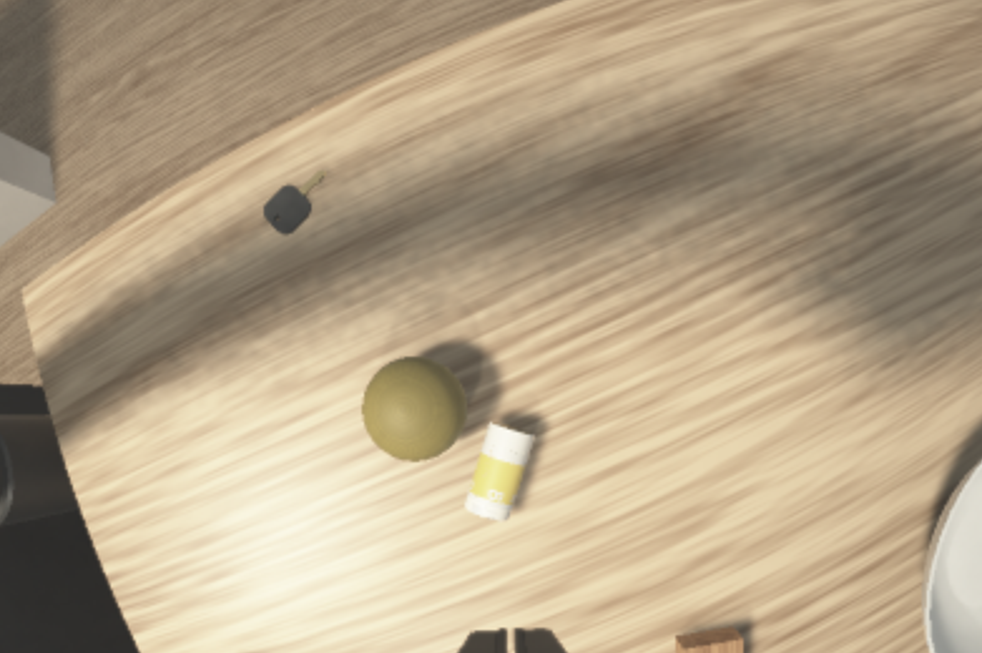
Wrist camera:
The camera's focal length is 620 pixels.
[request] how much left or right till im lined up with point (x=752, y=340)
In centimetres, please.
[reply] right by 14.8 cm
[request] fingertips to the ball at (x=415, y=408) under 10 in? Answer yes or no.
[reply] yes
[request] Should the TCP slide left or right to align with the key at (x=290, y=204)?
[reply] left
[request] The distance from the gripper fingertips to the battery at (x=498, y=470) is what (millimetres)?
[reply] 233 mm
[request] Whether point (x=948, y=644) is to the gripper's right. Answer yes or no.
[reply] yes
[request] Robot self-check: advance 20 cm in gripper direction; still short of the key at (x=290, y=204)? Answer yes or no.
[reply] yes
